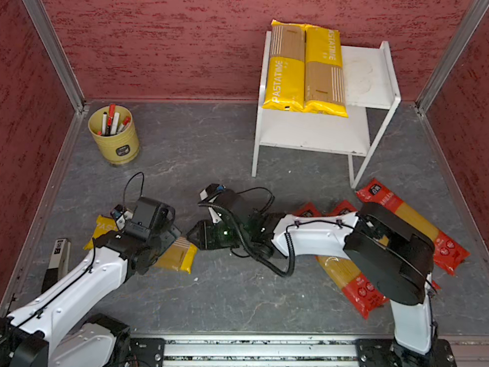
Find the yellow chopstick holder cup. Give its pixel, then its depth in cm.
(113, 128), 102.1 cm
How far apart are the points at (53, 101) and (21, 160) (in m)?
0.24
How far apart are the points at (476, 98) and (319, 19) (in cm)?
49.2
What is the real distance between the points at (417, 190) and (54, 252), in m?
0.97
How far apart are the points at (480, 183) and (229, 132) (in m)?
0.73
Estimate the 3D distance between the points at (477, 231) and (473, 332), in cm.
30.1
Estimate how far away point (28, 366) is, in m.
0.40
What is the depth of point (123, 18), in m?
1.02
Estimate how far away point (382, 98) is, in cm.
78.6
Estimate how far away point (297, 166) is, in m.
1.08
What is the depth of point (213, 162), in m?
1.08
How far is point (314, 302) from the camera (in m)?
0.83
